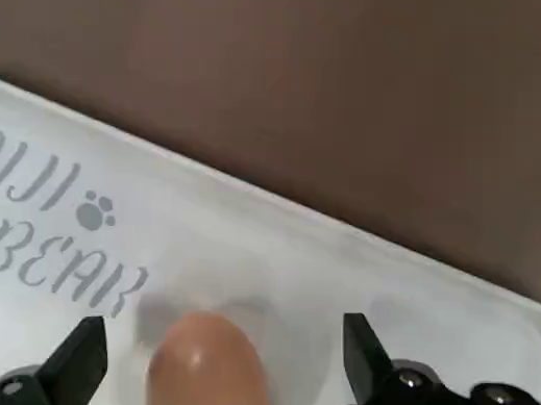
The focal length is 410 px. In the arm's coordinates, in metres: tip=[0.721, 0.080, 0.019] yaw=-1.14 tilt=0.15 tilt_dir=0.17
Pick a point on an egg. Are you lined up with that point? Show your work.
Egg: pixel (205, 377)
Going straight down, the gripper lands at: (228, 317)
Offset right in the picture ≈ -0.008 m
Offset up in the picture ≈ -0.014 m
Picture right, in the arm's axes = (cos(yaw), sin(yaw)) = (cos(-1.14), sin(-1.14)) = (0.418, -0.909)
Picture up, in the arm's axes = (-sin(yaw), cos(yaw)) = (0.909, 0.418)
Move = offset right · picture right + offset up · picture up = -0.008 · (0.418, -0.909) + (-0.014) · (0.909, 0.418) = (-0.016, 0.001) m
Goal = tip + move = (0.721, 0.080) + (-0.016, 0.001) = (0.705, 0.081) m
Distance to move = √((-0.016)² + 0.001²) = 0.016 m
Lined up (within 0.02 m)? 0.016 < 0.02, so yes
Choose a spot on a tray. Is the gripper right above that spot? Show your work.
Tray: pixel (57, 219)
Going straight down, the gripper lands at: (228, 317)
Offset right in the picture ≈ -0.069 m
Offset up in the picture ≈ 0.037 m
Picture right, in the arm's axes = (cos(yaw), sin(yaw)) = (cos(-1.14), sin(-1.14)) = (0.418, -0.909)
Picture up, in the arm's axes = (-sin(yaw), cos(yaw)) = (0.909, 0.418)
Move = offset right · picture right + offset up · picture up = -0.069 · (0.418, -0.909) + 0.037 · (0.909, 0.418) = (0.005, 0.078) m
Goal = tip + move = (0.721, 0.080) + (0.005, 0.078) = (0.726, 0.158) m
Distance to move = √(0.005² + 0.078²) = 0.078 m
Lined up (within 0.02 m)? 0.078 ≥ 0.02, so no
